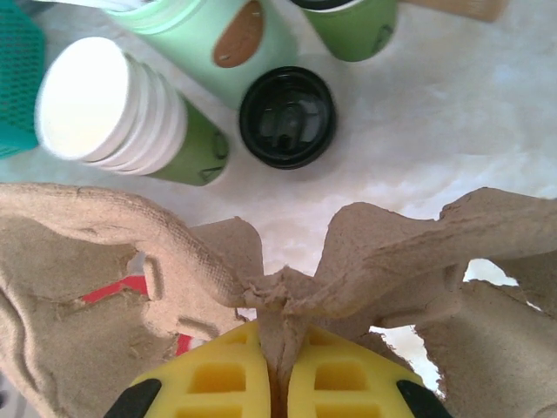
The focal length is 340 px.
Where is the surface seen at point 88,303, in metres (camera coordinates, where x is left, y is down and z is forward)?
(0.062, 0.030, 0.111)

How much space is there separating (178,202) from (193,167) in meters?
0.083

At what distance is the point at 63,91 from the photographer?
0.809ft

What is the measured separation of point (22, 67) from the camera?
1.553ft

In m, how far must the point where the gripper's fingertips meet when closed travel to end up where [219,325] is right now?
0.019

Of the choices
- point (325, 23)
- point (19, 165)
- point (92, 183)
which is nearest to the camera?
point (325, 23)

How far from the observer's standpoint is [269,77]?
30.9 cm

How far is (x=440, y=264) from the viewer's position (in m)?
0.067

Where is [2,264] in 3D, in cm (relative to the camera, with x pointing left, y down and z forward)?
(7.7, 1.4, 9.5)

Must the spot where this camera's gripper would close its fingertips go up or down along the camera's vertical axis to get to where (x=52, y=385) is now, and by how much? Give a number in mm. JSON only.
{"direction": "down", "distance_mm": 19}

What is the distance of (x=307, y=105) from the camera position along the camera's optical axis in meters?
0.313

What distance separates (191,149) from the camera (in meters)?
0.293

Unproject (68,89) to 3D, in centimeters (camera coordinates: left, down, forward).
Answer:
(15.3, -9.0, 24.6)

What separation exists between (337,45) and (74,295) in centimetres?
27.1

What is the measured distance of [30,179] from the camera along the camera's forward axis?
1.630 ft

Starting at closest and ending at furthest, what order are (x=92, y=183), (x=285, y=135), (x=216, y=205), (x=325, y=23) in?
(x=325, y=23) → (x=285, y=135) → (x=216, y=205) → (x=92, y=183)

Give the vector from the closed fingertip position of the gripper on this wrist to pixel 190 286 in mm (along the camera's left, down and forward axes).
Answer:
(26, -15, 3)

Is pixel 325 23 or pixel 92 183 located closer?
pixel 325 23

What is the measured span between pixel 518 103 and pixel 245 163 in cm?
24.2

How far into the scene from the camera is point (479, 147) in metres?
0.272

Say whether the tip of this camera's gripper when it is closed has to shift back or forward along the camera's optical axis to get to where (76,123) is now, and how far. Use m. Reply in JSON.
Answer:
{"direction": "forward", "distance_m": 0.141}

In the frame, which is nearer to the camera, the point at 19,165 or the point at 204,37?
the point at 204,37

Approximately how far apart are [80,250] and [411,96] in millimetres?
287

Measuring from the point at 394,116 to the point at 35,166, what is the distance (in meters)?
0.498

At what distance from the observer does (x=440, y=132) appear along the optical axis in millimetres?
285

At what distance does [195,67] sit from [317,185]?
5.81 inches

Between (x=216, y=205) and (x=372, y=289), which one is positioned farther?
(x=216, y=205)
